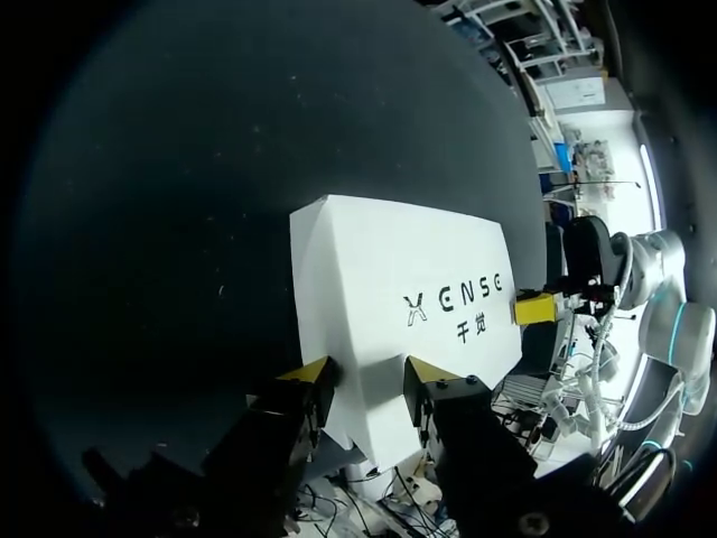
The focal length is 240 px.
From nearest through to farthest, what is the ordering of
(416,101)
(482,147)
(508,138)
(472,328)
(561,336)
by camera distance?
(472,328) < (416,101) < (482,147) < (508,138) < (561,336)

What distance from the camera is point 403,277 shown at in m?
0.123

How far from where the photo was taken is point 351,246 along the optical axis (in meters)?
0.109

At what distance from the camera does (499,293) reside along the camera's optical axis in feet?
0.623

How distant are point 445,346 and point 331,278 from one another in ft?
0.267

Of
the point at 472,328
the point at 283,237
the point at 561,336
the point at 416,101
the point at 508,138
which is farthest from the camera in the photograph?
the point at 561,336

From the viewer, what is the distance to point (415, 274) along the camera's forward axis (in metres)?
0.129

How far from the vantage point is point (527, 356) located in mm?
974

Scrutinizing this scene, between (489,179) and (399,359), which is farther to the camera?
(489,179)

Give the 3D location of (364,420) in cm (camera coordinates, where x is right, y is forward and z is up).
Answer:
(-0.2, 10.2, -7.1)

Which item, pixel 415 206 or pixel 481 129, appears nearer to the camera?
pixel 415 206

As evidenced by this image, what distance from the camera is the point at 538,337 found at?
0.927 m

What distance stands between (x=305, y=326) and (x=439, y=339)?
0.079 m

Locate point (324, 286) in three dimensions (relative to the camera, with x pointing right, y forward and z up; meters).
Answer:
(-0.021, 0.112, -0.004)

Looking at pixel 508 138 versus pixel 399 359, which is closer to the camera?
pixel 399 359

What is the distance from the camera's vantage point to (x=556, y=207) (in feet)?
9.373

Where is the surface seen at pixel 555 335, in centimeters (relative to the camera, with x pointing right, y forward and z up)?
(89.4, 85.0, -28.1)

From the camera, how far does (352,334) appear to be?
10.3 cm

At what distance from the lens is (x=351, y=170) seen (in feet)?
0.500

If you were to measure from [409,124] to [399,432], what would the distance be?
240mm

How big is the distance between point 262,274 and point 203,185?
0.062 meters

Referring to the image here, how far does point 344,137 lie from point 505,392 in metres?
2.086

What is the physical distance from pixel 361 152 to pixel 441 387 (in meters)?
0.157
